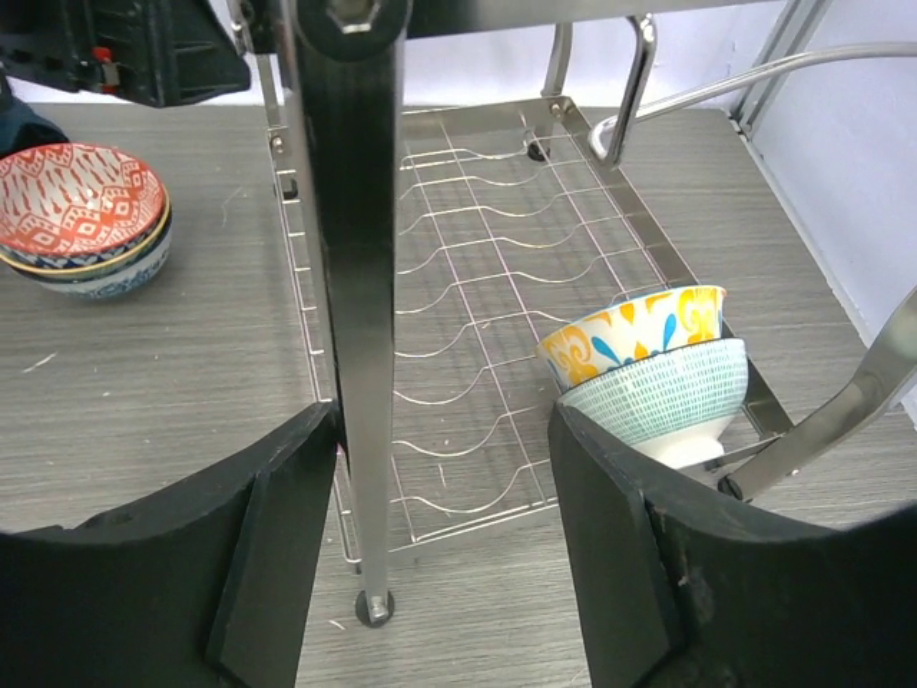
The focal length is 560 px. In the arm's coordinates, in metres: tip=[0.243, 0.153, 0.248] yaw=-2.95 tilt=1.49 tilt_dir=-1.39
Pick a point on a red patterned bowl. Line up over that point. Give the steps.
Red patterned bowl: pixel (80, 204)
Spot straight below the gripper: (430, 604)
Offset right in the picture: about -0.287 m
Offset up in the picture: about 0.285 m
Picture right, in the arm's axes = (cos(yaw), sin(yaw)) = (cos(-2.95), sin(-2.95)) = (-0.982, -0.190)
Picture up, in the arm's axes = (-sin(yaw), cos(yaw)) = (0.190, -0.982)
Move = offset right * picture right + offset up * picture up = -0.287 * (-0.982, -0.190) + 0.285 * (0.190, -0.982) = (0.336, -0.225) m
Target = tip + move = (0.243, 0.153) + (0.336, -0.225) = (0.579, -0.072) m
Length of the move = sqrt(0.336^2 + (-0.225)^2) = 0.404 m
Lined up already (within 0.02 m)? 0.404 >= 0.02, so no
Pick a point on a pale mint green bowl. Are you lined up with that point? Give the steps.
Pale mint green bowl: pixel (669, 404)
Spot straight below the gripper: (430, 604)
Offset right in the picture: about 0.123 m
Offset up in the picture: about 0.075 m
Picture right, in the arm's axes = (cos(yaw), sin(yaw)) = (cos(-2.95), sin(-2.95)) = (-0.982, -0.190)
Picture up, in the arm's axes = (-sin(yaw), cos(yaw)) = (0.190, -0.982)
Move = offset right * picture right + offset up * picture up = 0.123 * (-0.982, -0.190) + 0.075 * (0.190, -0.982) = (-0.107, -0.097) m
Target = tip + move = (0.243, 0.153) + (-0.107, -0.097) = (0.136, 0.056) m
Length of the move = sqrt((-0.107)^2 + (-0.097)^2) = 0.144 m
Lined up (within 0.02 m)? 0.144 >= 0.02, so no
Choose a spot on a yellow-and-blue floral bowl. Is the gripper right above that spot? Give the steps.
Yellow-and-blue floral bowl: pixel (632, 330)
Spot straight below the gripper: (430, 604)
Offset right in the picture: about 0.106 m
Offset up in the picture: about 0.114 m
Picture right, in the arm's axes = (cos(yaw), sin(yaw)) = (cos(-2.95), sin(-2.95)) = (-0.982, -0.190)
Picture up, in the arm's axes = (-sin(yaw), cos(yaw)) = (0.190, -0.982)
Move = offset right * picture right + offset up * picture up = 0.106 * (-0.982, -0.190) + 0.114 * (0.190, -0.982) = (-0.082, -0.132) m
Target = tip + move = (0.243, 0.153) + (-0.082, -0.132) = (0.161, 0.021) m
Length of the move = sqrt((-0.082)^2 + (-0.132)^2) = 0.155 m
Lined up (within 0.02 m)? 0.155 >= 0.02, so no
